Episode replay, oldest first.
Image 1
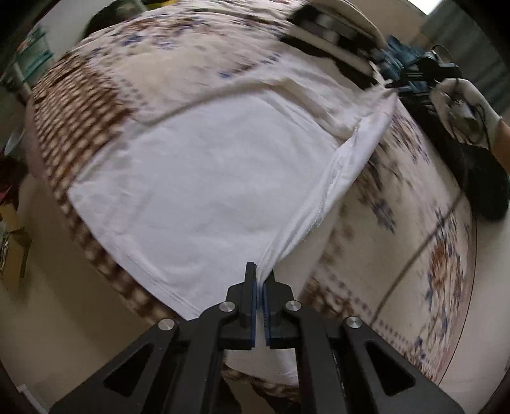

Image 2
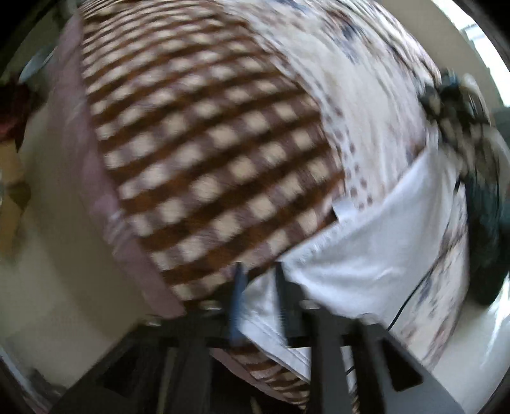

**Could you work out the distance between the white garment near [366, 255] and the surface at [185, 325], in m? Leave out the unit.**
0.178

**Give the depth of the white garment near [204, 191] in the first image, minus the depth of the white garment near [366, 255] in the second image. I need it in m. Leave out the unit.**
0.036

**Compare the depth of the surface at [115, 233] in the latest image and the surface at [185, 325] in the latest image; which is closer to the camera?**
surface at [185, 325] in the latest image

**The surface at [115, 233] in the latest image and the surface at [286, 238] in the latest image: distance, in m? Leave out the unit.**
0.143

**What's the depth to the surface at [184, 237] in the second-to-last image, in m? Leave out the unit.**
0.192

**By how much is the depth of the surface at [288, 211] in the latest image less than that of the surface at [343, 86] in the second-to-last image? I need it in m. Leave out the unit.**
0.201

